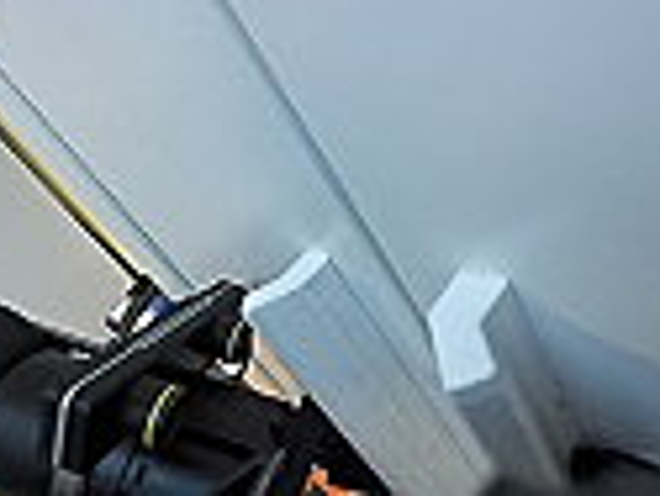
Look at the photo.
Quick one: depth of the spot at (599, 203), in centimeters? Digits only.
6.6
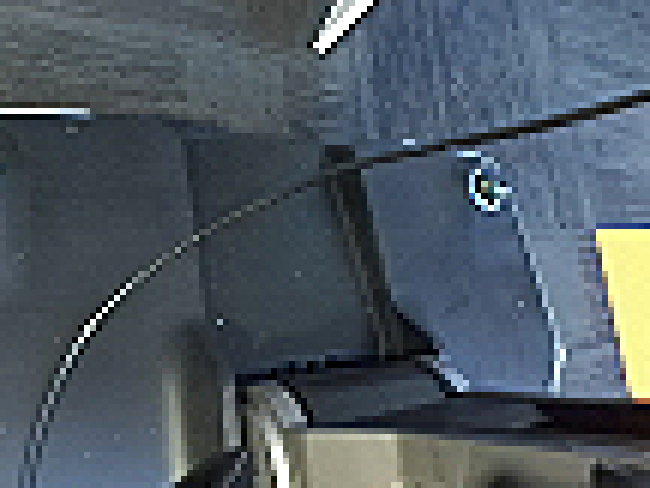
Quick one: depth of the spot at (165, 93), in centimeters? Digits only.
77.4
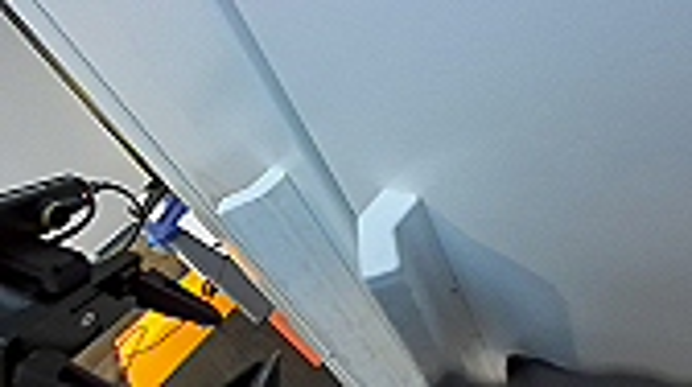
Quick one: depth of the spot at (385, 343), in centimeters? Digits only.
20.0
